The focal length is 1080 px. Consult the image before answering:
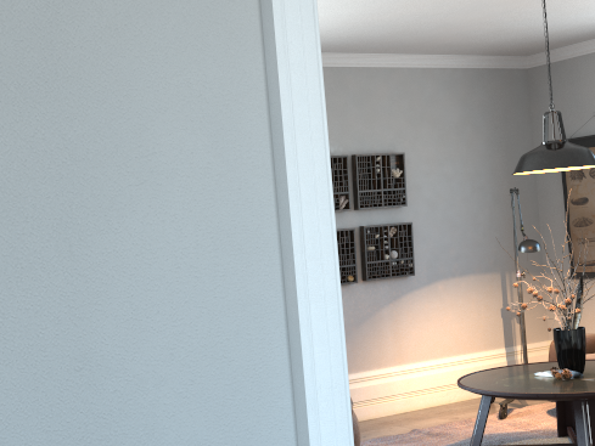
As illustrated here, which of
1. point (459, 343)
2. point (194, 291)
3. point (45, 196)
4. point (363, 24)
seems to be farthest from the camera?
point (459, 343)

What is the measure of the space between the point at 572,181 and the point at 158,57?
7.18m

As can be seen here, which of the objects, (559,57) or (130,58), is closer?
(130,58)

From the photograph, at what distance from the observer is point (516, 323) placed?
9.00 m

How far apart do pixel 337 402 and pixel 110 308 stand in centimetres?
55

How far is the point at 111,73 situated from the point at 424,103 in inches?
264

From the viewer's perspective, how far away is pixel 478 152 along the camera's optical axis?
8.87 m

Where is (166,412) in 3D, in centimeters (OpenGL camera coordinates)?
(-25, -36, -205)

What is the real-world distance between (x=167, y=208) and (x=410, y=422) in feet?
19.7

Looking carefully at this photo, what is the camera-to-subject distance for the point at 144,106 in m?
2.07

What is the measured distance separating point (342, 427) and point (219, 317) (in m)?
0.37

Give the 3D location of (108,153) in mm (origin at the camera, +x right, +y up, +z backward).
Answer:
(-355, 130, -2020)

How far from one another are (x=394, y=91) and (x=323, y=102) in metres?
6.23

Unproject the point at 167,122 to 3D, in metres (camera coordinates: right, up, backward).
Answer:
(-0.25, 0.20, -2.09)

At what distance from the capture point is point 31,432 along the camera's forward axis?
1.90m

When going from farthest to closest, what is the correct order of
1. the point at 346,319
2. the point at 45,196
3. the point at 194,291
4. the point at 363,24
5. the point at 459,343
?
the point at 459,343
the point at 346,319
the point at 363,24
the point at 194,291
the point at 45,196

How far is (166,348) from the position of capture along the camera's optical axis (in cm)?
206

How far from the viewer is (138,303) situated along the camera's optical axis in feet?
6.67

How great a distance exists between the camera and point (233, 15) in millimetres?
2186

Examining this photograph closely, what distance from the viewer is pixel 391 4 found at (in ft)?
21.3

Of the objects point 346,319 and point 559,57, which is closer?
point 346,319

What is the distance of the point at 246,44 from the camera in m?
2.20

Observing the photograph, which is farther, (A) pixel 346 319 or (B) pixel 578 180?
(B) pixel 578 180
